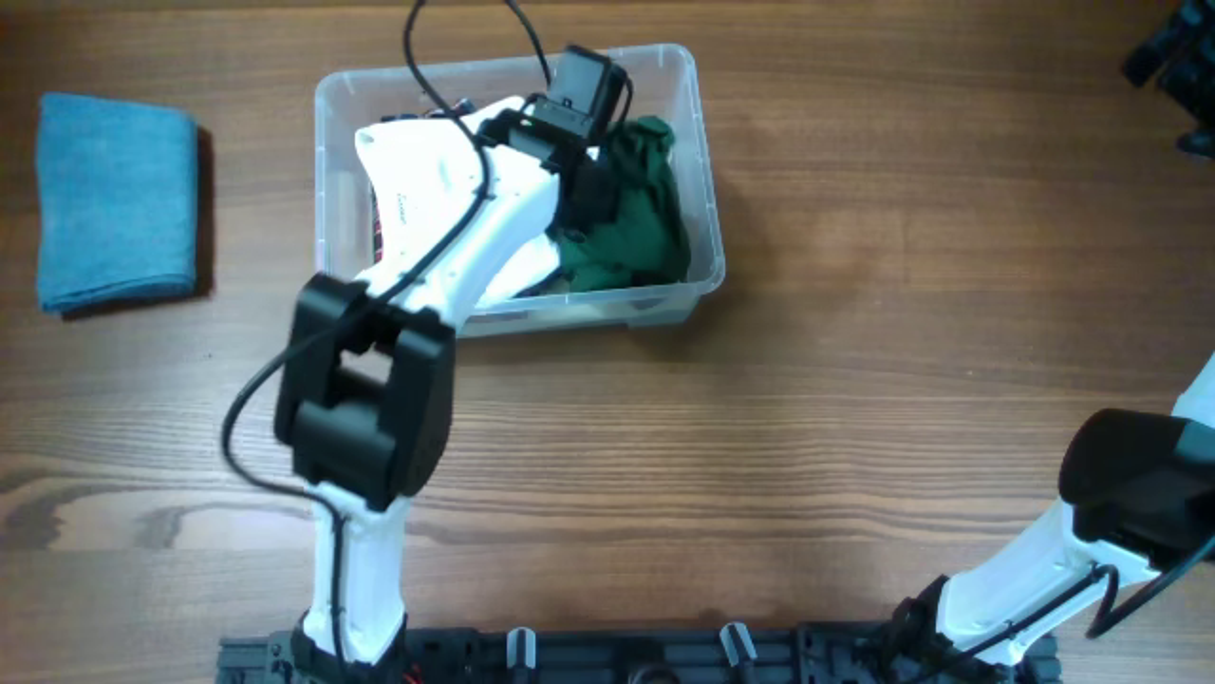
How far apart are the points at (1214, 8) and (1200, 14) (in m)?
0.009
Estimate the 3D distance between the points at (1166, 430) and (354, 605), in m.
0.521
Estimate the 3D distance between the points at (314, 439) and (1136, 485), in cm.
46.2
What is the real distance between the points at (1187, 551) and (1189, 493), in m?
0.072
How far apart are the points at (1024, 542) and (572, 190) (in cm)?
41.0
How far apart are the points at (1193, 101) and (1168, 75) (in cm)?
2.5
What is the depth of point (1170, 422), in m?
0.439
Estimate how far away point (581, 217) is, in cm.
82.6
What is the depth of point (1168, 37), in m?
0.608
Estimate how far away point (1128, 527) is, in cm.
50.0
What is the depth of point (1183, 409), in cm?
46.1
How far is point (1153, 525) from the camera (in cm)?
48.9
